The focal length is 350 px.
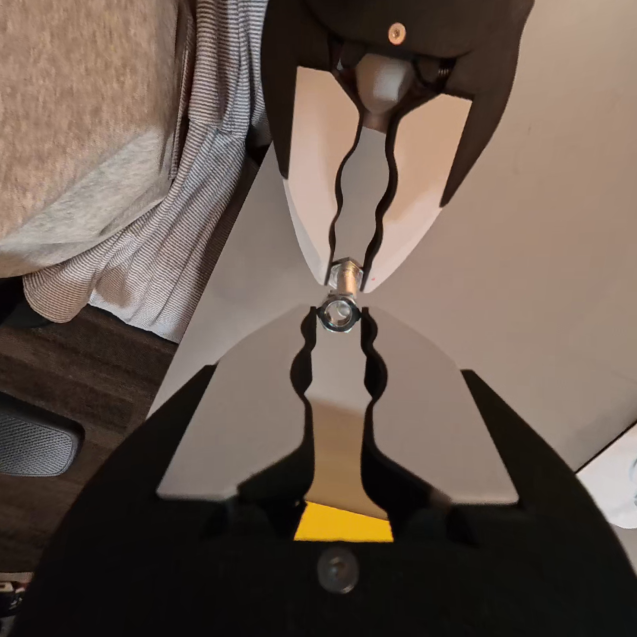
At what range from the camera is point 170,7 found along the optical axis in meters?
0.24

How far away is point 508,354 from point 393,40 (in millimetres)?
301

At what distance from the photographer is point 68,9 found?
0.671 feet

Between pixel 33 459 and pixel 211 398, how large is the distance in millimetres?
375

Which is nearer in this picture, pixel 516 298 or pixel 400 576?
pixel 400 576

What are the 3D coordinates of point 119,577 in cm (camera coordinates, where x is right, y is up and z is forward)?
(-3.0, -3.9, 5.3)

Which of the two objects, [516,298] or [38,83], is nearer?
[38,83]

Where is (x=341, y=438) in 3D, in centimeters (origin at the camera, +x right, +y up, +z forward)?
(2.8, -13.5, 38.3)

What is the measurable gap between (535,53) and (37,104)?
31.2 cm

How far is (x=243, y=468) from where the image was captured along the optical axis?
0.07m

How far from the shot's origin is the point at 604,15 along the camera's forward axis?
0.23 m

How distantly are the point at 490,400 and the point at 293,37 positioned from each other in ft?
0.46

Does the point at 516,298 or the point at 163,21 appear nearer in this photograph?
the point at 163,21

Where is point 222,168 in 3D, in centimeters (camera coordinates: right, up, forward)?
(-9.1, 14.4, 35.1)

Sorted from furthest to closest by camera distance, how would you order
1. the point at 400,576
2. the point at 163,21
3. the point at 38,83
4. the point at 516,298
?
the point at 516,298, the point at 163,21, the point at 38,83, the point at 400,576

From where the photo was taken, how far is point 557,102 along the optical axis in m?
0.25

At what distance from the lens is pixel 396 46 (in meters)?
0.13

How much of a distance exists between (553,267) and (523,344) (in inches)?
3.11

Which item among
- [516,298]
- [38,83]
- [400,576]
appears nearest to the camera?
[400,576]

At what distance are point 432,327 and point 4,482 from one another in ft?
6.07

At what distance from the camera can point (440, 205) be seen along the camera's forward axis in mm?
154

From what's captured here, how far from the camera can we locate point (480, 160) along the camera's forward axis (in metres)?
0.26

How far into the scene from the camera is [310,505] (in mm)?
416
